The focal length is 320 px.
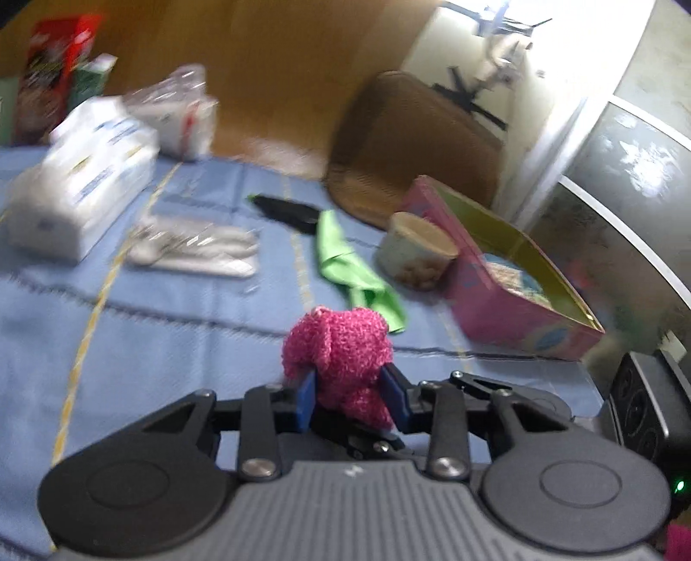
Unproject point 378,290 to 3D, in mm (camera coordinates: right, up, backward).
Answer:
(22, 4, -286)

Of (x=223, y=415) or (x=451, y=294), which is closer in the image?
(x=223, y=415)

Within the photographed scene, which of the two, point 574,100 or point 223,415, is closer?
point 223,415

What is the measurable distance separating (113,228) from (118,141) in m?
0.082

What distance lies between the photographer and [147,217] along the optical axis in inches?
9.35

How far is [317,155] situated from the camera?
20.68 inches

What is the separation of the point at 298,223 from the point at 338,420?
0.238 m

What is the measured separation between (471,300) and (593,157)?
0.597 metres

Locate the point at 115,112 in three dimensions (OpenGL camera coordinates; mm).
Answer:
(-226, 174, -203)

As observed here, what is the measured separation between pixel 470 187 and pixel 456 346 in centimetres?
44.1

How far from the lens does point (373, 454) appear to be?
137 mm

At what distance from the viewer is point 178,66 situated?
13.49 inches

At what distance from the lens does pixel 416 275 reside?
344 mm

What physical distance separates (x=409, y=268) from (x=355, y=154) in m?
0.292

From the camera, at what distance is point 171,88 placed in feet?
1.070

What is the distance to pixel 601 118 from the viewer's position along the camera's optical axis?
515 mm

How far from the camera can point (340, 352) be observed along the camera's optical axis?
5.97 inches

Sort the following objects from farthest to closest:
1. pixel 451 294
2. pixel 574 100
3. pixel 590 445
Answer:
pixel 574 100 → pixel 451 294 → pixel 590 445

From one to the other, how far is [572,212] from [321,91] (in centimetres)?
61.0

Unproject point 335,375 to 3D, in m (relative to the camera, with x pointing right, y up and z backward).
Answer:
(-0.009, -0.038, -0.150)

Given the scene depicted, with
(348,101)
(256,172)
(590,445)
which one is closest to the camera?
(590,445)

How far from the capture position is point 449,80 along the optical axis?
0.494 metres

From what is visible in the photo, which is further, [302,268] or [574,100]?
[574,100]
